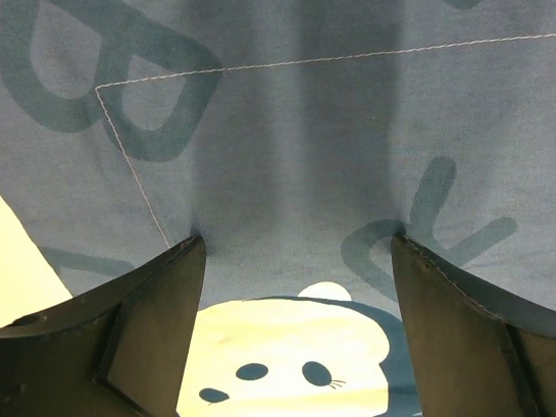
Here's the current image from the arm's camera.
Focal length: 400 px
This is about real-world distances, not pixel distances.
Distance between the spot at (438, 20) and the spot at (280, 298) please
4.5 in.

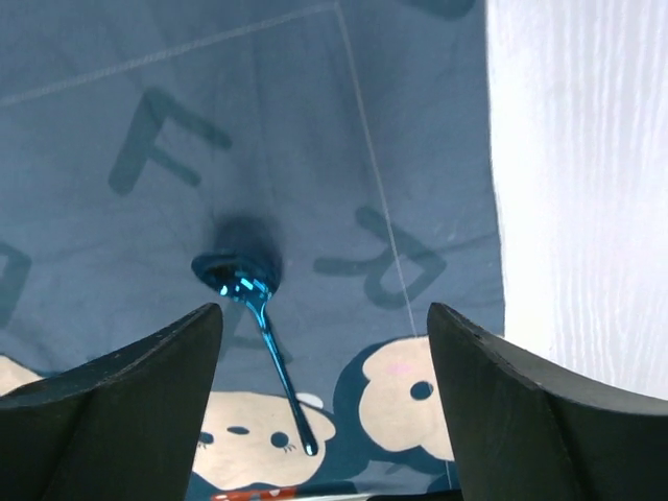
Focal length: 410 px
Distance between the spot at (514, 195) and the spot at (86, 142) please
7.5 in.

